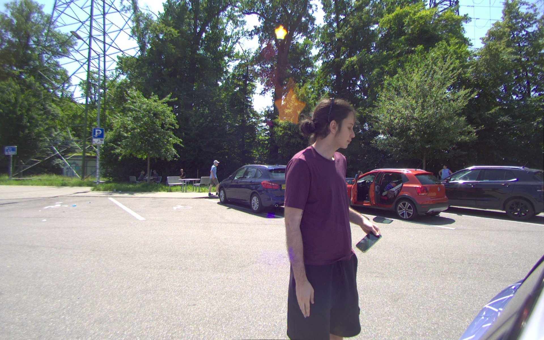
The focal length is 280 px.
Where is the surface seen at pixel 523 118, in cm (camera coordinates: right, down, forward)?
(1791, -324, 1974)

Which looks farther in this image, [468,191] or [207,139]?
[207,139]

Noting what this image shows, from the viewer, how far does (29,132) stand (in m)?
27.1

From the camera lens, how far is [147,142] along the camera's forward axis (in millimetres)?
17582

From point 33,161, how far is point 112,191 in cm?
3818

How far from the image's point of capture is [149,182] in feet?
61.7

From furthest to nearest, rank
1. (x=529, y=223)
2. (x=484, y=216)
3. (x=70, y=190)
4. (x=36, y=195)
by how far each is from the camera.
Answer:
(x=70, y=190) > (x=36, y=195) > (x=484, y=216) > (x=529, y=223)

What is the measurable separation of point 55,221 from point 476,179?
12.8 m

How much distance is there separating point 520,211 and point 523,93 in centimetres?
2111

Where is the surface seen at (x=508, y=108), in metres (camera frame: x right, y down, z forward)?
(17.98, -4.19, 21.10)

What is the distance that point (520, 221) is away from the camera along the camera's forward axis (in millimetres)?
7881

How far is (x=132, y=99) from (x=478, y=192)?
60.2 feet

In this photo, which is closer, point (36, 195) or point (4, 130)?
point (36, 195)

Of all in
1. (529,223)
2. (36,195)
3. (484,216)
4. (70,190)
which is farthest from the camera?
(70,190)

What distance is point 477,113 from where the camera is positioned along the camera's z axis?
19812 mm

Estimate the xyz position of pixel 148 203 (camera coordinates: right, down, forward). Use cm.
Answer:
(-483, 142, 1135)

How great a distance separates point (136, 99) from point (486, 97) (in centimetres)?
2849

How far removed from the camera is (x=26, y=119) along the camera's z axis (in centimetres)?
2708

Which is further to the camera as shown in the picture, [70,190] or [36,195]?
[70,190]

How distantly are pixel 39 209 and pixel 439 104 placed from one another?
21.4m

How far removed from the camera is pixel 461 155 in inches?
812

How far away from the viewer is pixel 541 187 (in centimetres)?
805

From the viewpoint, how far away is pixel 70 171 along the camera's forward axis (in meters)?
37.9
